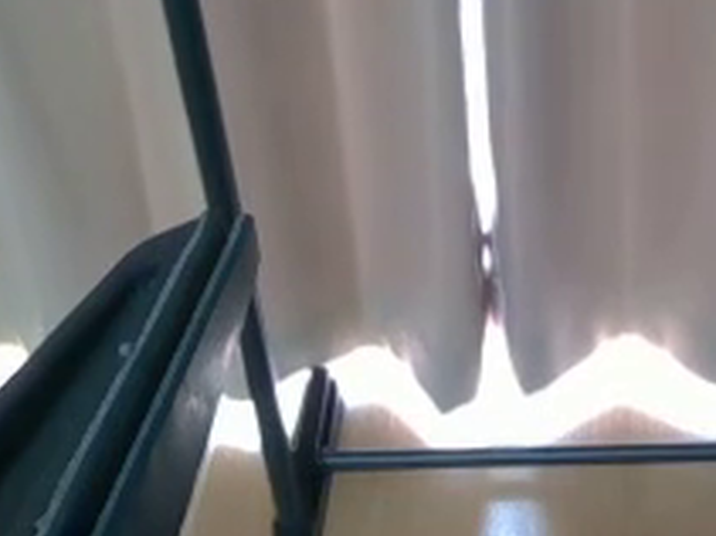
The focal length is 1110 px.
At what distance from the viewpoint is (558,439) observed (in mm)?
1059

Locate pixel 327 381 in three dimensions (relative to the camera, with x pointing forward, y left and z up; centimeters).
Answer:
(114.2, 2.8, -11.3)

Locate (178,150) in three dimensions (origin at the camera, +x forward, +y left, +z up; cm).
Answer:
(96.5, 14.4, 9.7)

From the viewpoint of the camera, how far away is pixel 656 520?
3.185 feet

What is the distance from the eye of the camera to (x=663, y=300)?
1038 mm

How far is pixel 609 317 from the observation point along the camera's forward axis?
107.6 cm

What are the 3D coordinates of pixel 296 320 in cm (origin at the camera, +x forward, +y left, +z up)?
(110.5, 5.6, -5.0)

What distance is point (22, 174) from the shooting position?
101.7 cm

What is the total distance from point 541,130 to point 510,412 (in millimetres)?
309

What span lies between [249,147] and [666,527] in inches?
19.33

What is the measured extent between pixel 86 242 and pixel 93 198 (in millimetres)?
51

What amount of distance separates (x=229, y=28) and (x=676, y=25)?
350 mm

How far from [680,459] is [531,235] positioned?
25.8cm

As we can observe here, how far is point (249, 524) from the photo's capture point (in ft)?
3.394

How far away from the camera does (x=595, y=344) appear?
1092 millimetres

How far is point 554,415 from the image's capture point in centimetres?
108.1

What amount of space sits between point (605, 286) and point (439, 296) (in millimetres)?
163

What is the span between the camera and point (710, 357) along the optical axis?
104.3 cm
